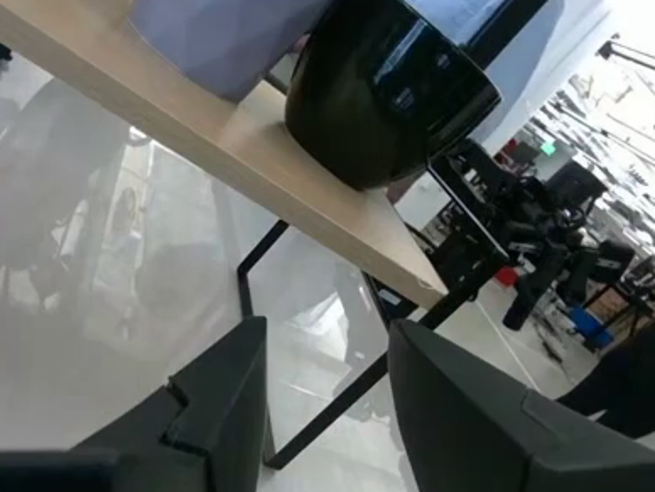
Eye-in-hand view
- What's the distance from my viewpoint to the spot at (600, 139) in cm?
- 377.5 cm
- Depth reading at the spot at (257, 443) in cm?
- 8.9 cm
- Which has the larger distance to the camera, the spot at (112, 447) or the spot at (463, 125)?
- the spot at (463, 125)
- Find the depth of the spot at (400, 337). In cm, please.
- 9.9 cm
